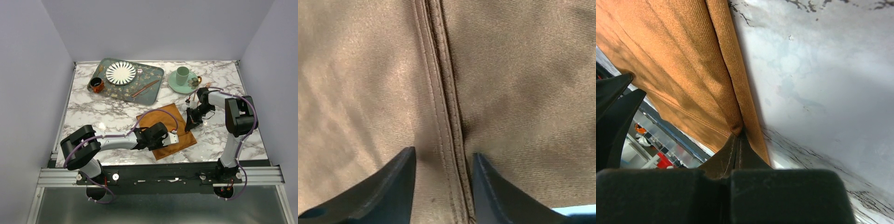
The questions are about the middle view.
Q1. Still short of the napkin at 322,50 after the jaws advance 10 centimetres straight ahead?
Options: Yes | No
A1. No

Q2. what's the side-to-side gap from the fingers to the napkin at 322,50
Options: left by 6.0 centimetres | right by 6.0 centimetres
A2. left by 6.0 centimetres

